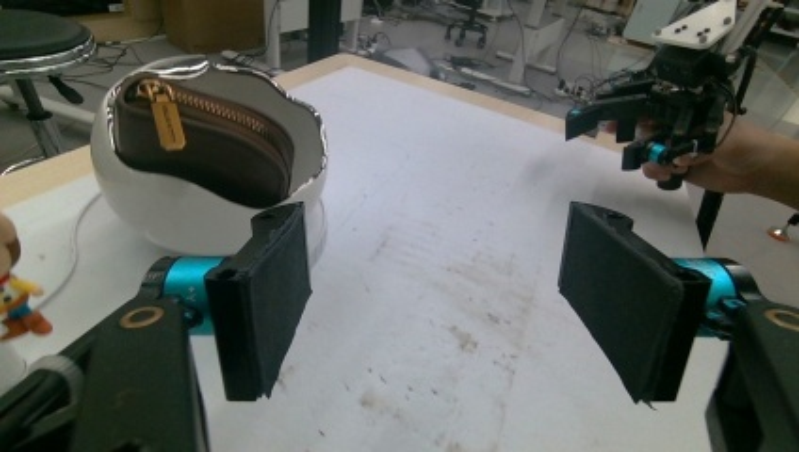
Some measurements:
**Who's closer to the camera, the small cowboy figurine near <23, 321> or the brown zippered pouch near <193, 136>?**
the small cowboy figurine

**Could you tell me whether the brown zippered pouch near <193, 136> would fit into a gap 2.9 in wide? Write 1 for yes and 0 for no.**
1

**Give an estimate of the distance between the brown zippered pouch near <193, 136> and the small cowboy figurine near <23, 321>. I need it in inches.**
3.8 in

